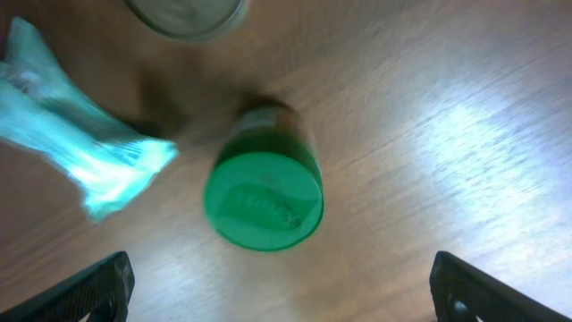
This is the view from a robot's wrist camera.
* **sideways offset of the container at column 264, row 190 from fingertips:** Left 1.0 cm.
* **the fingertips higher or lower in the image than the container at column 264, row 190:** Lower.
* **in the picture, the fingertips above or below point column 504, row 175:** Below.
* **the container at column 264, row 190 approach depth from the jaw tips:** 5.8 cm.
